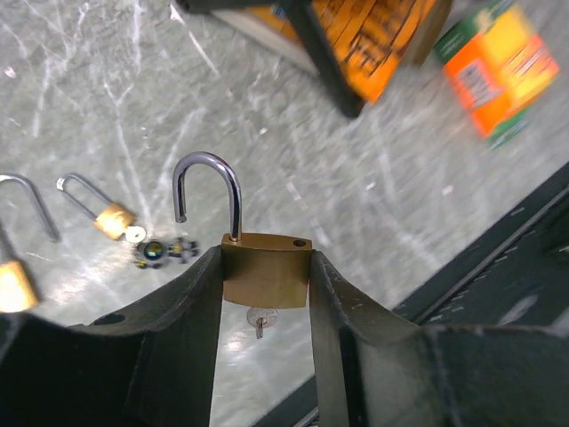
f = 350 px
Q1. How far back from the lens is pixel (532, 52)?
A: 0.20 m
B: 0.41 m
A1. B

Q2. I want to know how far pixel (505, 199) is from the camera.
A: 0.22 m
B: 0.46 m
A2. B

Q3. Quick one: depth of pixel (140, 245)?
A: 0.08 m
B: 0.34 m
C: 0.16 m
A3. B

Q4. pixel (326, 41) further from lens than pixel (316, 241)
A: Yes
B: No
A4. B

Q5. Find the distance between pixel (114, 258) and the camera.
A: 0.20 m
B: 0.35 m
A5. B

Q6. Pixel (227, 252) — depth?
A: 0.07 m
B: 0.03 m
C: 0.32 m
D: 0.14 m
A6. D

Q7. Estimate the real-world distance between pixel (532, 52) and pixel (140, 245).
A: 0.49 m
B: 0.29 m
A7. A

